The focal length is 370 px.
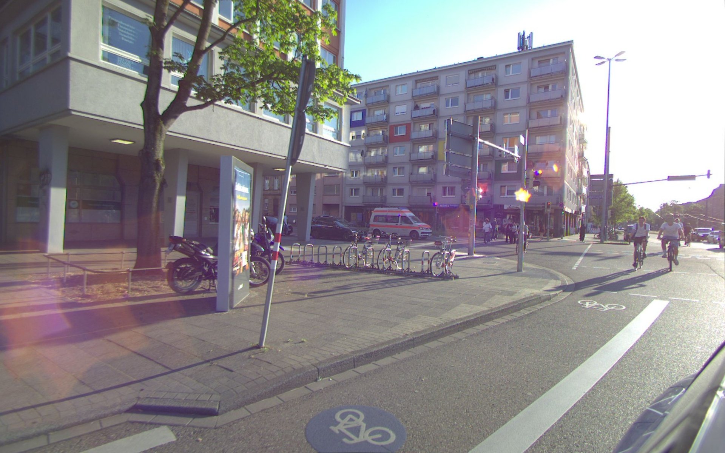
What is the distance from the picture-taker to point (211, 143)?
1440cm

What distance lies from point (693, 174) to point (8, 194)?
4953 cm

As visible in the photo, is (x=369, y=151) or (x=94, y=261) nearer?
(x=94, y=261)

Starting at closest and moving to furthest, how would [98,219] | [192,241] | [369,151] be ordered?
[192,241], [98,219], [369,151]

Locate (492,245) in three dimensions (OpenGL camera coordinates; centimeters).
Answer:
(833, -136, -2312)

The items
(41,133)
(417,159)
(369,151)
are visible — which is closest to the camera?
(41,133)

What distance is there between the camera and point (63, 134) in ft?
39.7

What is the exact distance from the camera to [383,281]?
8684mm

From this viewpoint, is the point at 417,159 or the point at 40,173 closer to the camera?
the point at 40,173

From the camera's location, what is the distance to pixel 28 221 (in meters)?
15.1

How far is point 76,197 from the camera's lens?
17113mm

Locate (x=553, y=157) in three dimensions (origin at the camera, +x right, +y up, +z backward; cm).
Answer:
(2213, 704, -4251)

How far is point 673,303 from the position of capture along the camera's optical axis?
7.23 metres

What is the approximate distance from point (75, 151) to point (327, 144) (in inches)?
445

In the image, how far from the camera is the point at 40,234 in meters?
12.4

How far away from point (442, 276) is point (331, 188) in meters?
50.3

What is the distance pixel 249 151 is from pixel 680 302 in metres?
14.7

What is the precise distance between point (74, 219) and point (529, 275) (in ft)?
59.9

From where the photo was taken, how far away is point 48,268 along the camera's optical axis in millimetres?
9046

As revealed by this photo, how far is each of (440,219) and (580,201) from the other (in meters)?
28.0

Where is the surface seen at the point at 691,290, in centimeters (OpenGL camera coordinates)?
(782, -153, -879)

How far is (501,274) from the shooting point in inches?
430

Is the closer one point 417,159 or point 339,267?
point 339,267
